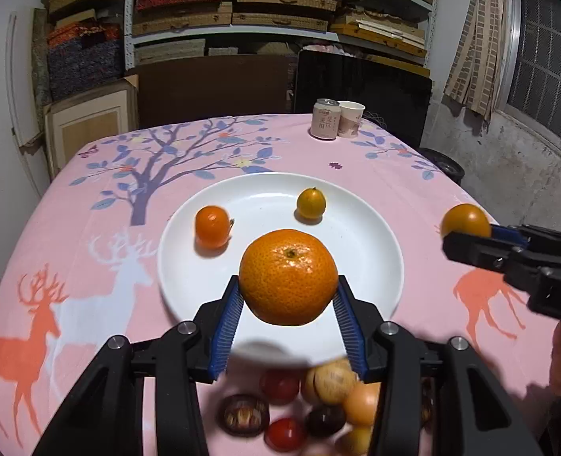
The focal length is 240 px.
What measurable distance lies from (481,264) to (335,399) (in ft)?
0.445

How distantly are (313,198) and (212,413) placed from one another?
25.5 cm

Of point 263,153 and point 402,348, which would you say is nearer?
point 402,348

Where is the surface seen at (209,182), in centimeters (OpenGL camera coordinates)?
(-11.5, 7.3, -37.6)

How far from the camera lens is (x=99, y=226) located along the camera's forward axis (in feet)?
0.910

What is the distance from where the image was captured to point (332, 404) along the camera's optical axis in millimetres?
145

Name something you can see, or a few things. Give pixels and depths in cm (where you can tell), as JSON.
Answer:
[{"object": "white plate", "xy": [374, 246], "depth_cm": 27.4}, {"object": "mandarin", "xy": [288, 276], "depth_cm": 9.9}, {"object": "shelves", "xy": [284, 30], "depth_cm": 100.7}, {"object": "tabletop", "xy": [72, 238]}]

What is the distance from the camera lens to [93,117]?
36.30 inches

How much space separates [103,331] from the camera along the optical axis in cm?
17.8

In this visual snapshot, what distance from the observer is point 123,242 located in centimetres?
26.5

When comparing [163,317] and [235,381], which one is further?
[163,317]

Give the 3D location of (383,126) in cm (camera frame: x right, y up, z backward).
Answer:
(67.2, 66.0, -139.9)

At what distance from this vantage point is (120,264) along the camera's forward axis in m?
0.240

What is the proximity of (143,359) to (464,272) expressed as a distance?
368 mm

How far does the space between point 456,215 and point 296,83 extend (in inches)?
50.09

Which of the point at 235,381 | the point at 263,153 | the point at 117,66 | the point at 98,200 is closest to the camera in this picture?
the point at 235,381

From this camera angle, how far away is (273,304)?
3.85 inches

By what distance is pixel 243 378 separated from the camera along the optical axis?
0.175 meters
